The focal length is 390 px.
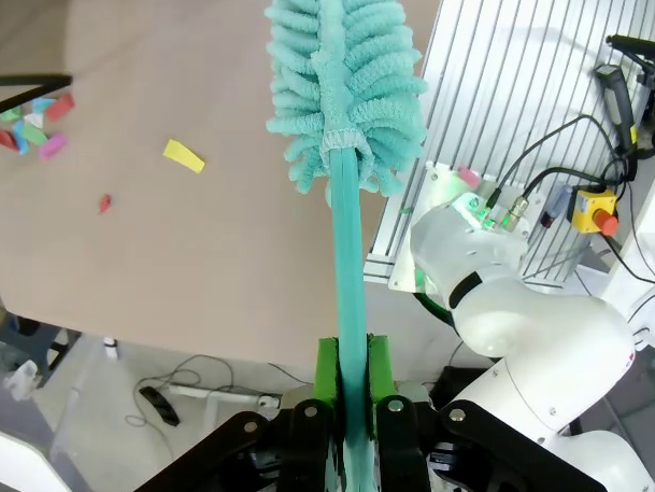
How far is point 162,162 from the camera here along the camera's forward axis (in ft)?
1.388

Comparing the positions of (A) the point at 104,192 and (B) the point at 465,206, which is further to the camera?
(B) the point at 465,206

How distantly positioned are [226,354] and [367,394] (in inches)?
20.09

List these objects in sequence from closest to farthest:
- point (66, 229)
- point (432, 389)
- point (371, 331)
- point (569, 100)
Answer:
point (66, 229) → point (569, 100) → point (371, 331) → point (432, 389)

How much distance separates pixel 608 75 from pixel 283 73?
62.9 centimetres

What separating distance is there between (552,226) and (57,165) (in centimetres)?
81.5

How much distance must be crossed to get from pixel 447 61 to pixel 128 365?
204.6 cm

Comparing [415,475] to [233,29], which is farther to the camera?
[233,29]

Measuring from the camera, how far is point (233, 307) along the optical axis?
539mm

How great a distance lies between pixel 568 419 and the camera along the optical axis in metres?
0.317

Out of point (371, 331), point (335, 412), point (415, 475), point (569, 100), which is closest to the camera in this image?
point (415, 475)

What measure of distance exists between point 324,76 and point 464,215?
504mm

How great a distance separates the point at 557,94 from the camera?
0.535 m

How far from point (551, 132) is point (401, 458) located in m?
0.602

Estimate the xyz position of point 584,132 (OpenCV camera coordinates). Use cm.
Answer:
(45.6, -20.1, 56.9)

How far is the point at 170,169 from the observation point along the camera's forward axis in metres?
0.428

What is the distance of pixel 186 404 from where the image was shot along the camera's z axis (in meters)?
2.017

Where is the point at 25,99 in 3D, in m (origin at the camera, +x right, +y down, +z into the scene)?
(-0.299, -0.145, 0.283)

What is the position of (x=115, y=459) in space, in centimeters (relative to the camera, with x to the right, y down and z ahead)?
(-166.9, 167.0, 243.0)

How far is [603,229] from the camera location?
56.7cm

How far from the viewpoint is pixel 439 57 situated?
510 mm

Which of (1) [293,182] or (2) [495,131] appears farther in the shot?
(2) [495,131]

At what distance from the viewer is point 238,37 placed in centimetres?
35.8
